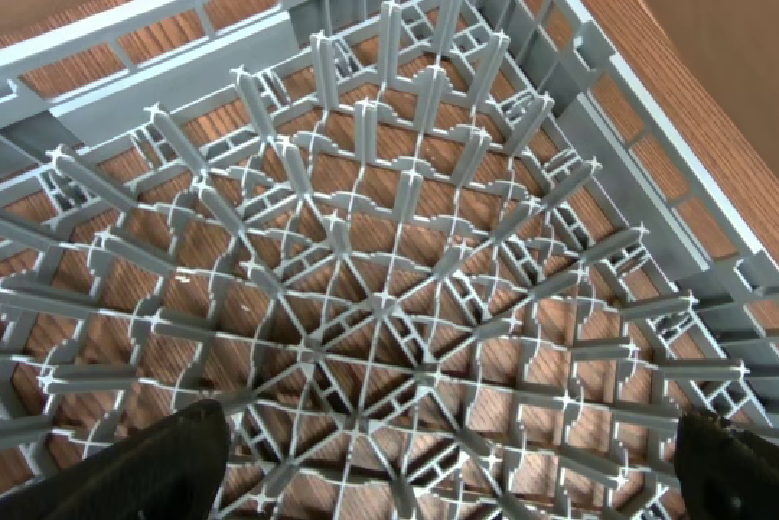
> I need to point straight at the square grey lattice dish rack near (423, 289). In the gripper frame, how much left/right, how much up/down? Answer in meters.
left: 0.023 m, down: 0.100 m
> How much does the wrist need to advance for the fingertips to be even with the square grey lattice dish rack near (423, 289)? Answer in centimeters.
~23.4 cm
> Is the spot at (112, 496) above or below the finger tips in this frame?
below
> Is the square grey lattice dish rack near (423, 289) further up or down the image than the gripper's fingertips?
up
